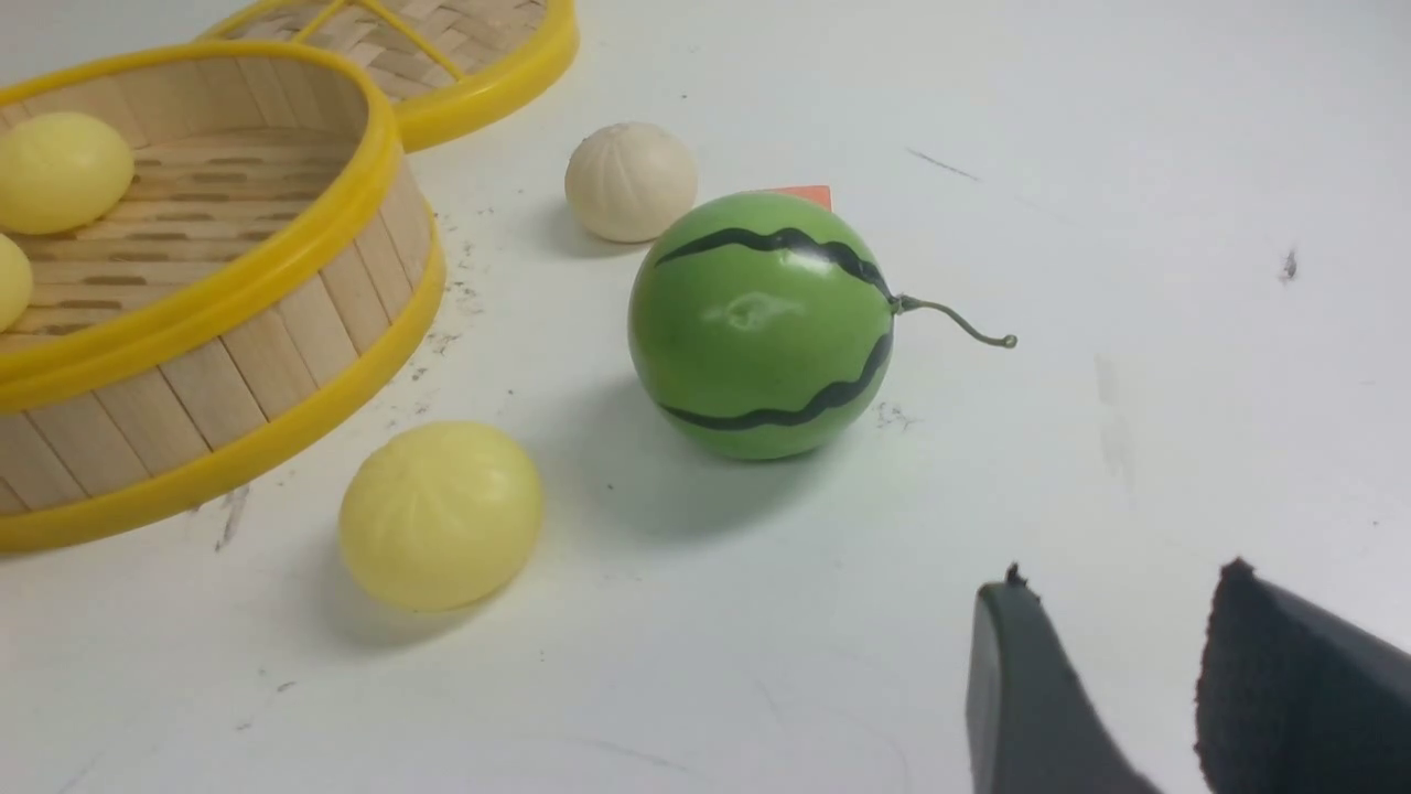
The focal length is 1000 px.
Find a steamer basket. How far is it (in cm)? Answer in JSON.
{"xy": [233, 307], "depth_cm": 29.3}
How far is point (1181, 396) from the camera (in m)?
0.306
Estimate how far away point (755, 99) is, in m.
0.480
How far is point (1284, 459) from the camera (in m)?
0.283
